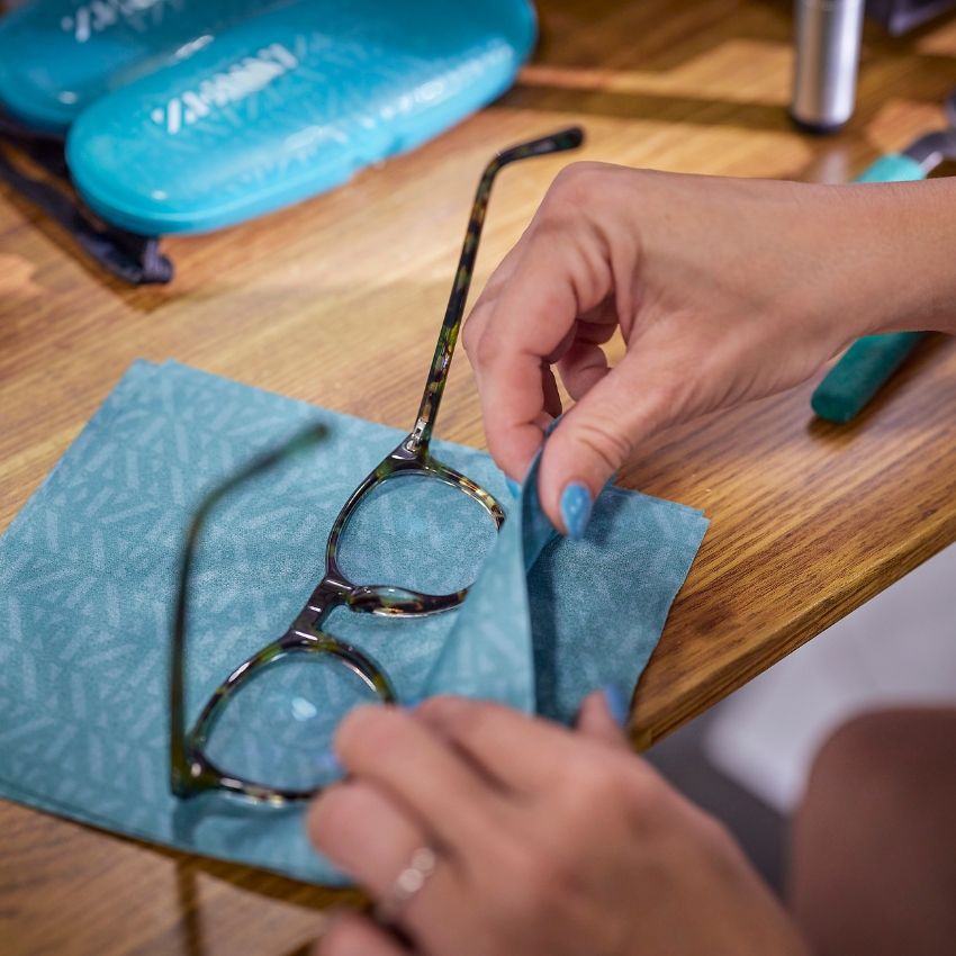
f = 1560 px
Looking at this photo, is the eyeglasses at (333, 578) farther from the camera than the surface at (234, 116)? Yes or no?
No
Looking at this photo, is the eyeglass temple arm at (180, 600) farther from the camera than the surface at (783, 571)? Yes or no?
No
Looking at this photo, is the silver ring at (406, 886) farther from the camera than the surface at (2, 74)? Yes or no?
No
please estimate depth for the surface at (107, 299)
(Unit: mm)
551 mm
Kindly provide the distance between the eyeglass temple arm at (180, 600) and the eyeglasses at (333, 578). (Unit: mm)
64 mm
